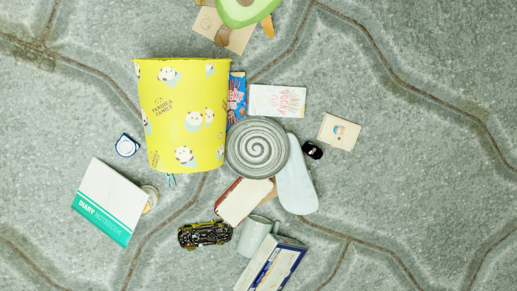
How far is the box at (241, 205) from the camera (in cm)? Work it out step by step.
Endpoints: (220, 217), (270, 178)
Actual span ≈ 17.2 cm
Span in pixels = √((270 - 220)² + (217 - 178)²) = 63 px
Focal length ≈ 370 px
Depth = focal length · actual span / span in pixels = 370 · 17.2 / 63 = 101.0 cm
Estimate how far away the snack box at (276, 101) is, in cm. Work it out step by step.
Endpoints: (248, 99), (305, 103)
Actual span ≈ 15.7 cm
Span in pixels = √((305 - 248)² + (103 - 99)²) = 57 px
Depth = focal length · actual span / span in pixels = 370 · 15.7 / 57 = 101.9 cm
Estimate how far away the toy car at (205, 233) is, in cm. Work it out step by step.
Endpoints: (177, 239), (232, 231)
Actual span ≈ 15.6 cm
Span in pixels = √((232 - 177)² + (239 - 231)²) = 56 px
Depth = focal length · actual span / span in pixels = 370 · 15.6 / 56 = 103.1 cm
